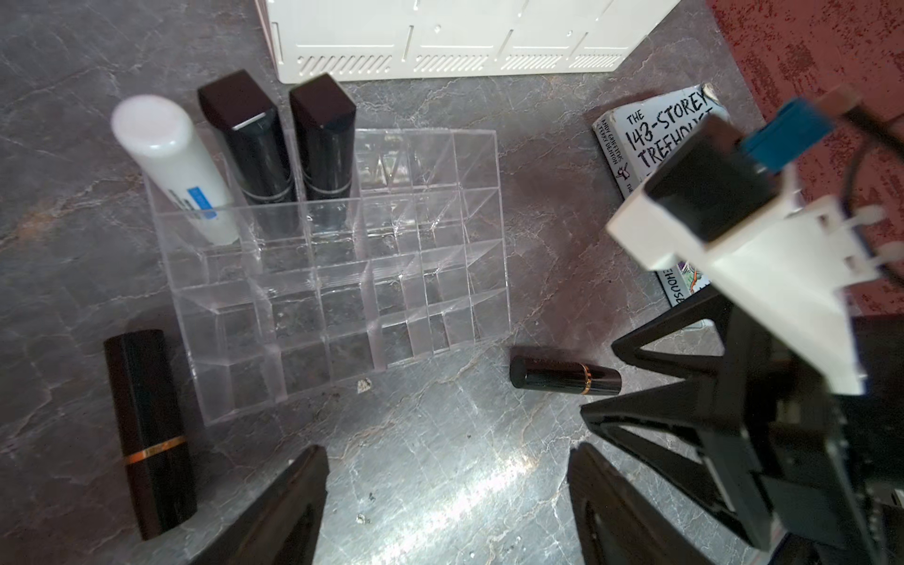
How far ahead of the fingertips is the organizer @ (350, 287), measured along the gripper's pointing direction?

0.105 m or so.

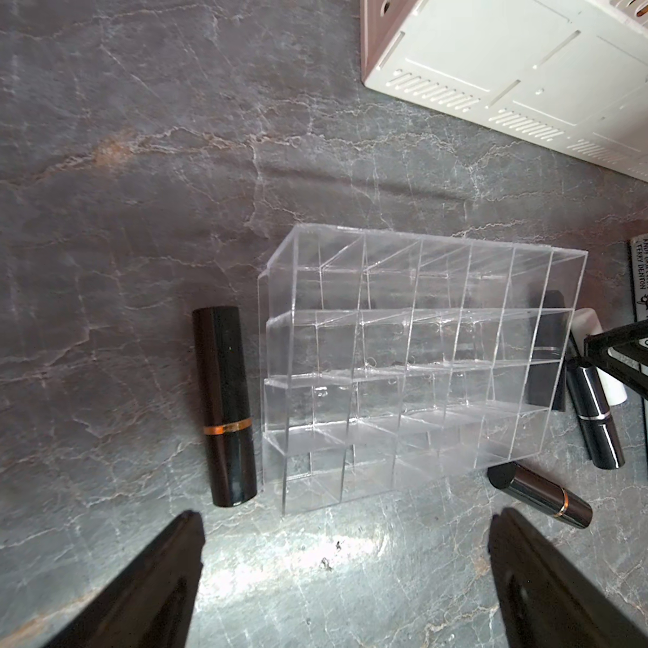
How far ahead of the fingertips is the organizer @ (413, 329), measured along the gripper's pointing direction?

0.128 m or so.

